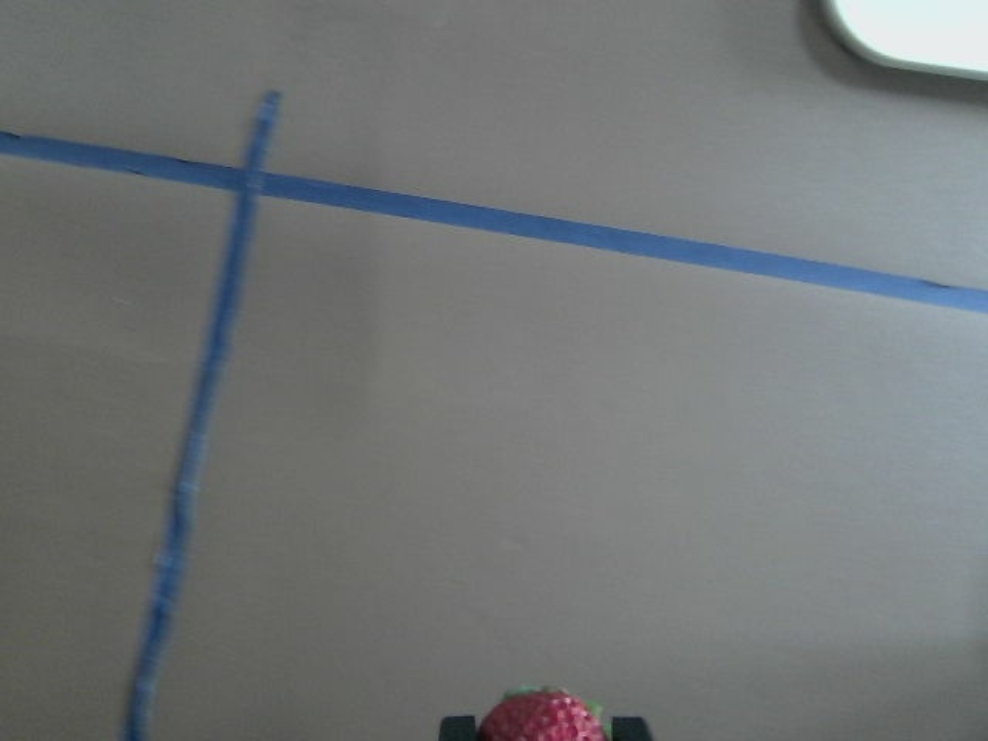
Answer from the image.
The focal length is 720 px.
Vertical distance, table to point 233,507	0.0 cm
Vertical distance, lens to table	30.1 cm
